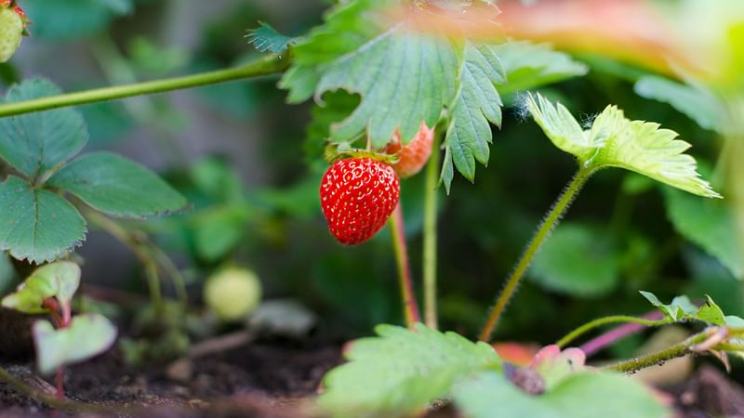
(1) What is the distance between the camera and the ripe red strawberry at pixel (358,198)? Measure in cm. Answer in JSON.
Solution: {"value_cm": 35.5}
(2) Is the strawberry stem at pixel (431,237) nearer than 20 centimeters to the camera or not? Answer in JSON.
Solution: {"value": false}
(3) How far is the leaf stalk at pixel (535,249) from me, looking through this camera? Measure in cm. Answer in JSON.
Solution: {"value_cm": 36.2}
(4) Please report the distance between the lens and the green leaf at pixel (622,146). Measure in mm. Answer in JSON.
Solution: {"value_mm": 337}
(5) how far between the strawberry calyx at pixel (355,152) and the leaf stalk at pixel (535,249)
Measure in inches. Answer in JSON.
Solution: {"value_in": 2.5}
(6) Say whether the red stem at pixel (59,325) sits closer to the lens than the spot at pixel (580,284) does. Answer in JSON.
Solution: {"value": true}
